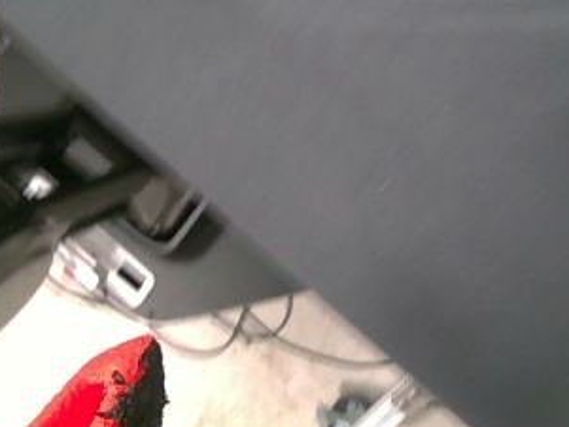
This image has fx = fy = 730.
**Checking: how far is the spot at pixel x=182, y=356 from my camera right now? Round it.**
62 inches.

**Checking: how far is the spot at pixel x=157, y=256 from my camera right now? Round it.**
39 inches.

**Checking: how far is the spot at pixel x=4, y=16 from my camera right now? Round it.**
8 inches.

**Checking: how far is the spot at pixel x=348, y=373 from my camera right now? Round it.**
55 inches.

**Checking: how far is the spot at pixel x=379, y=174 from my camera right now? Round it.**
7 inches.

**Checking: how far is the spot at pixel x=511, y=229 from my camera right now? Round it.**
7 inches.

